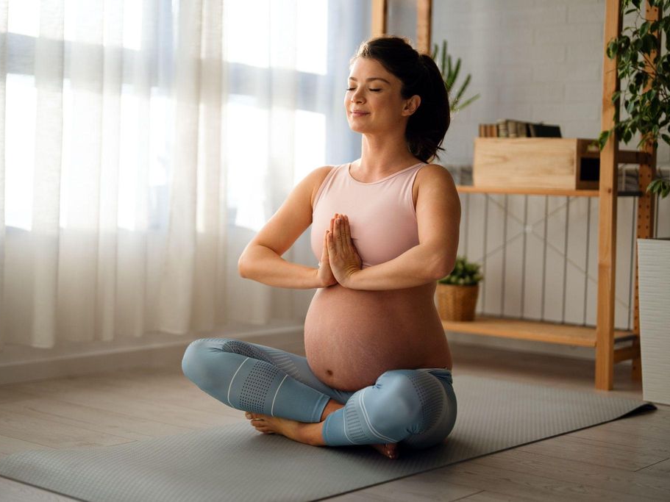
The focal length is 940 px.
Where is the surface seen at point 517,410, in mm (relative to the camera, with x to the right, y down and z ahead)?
(523, 457, 2697)

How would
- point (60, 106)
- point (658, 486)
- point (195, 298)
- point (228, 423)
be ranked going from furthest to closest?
point (195, 298)
point (60, 106)
point (228, 423)
point (658, 486)

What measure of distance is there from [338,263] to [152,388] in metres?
1.14

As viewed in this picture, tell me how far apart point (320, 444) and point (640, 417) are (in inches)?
42.4

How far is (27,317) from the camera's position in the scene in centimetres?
295

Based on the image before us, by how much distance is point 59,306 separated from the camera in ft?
10.00

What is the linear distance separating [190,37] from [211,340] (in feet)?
5.07

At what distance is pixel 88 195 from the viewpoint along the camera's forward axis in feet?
10.1

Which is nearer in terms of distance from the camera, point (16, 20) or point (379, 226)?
point (379, 226)

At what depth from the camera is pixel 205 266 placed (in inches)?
138

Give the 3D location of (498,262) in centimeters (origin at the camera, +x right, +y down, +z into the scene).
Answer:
(69, 5, 400)

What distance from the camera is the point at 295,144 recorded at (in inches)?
153

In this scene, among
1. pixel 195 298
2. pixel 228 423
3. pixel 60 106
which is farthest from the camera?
pixel 195 298

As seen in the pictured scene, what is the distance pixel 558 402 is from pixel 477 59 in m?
1.78

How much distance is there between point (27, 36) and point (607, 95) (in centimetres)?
185

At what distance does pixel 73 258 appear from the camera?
121 inches

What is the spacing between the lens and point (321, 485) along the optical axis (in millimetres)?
1857

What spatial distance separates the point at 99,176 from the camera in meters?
3.10

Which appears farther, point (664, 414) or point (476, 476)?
point (664, 414)

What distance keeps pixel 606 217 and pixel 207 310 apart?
1.48m

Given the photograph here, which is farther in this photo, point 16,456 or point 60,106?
point 60,106

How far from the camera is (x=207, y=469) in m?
1.96

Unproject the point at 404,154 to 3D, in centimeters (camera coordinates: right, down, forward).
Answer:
(16, -23, 221)
